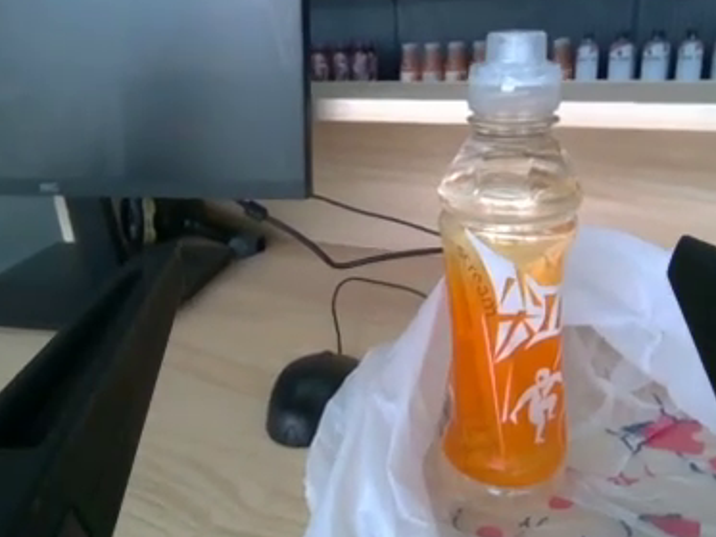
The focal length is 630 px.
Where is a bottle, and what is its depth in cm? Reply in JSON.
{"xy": [509, 188], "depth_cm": 26.2}
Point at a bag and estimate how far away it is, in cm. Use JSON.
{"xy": [645, 534], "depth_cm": 31.4}
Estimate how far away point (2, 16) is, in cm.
55.0
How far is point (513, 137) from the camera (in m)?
0.264
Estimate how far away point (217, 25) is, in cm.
50.8
